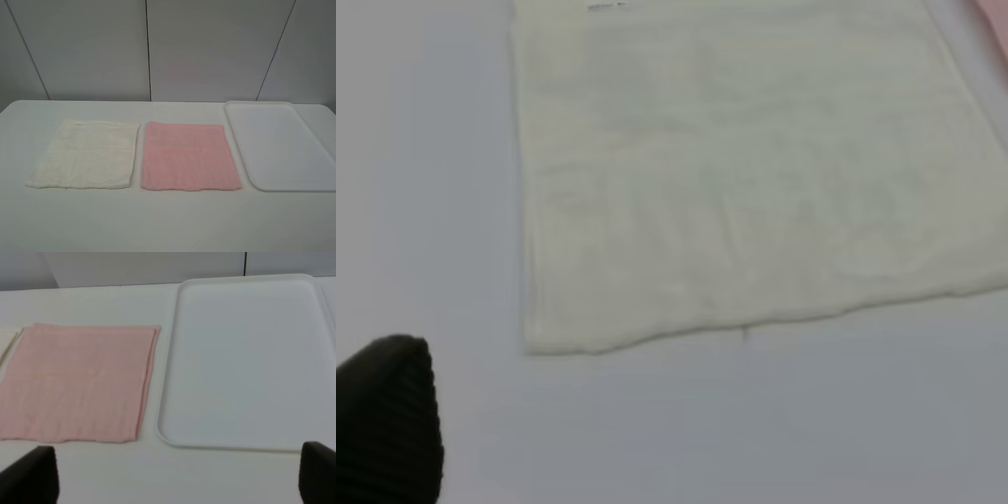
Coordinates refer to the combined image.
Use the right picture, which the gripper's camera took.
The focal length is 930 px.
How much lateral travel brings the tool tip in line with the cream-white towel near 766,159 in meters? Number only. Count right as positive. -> 0.019
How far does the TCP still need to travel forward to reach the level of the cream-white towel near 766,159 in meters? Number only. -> 0.341
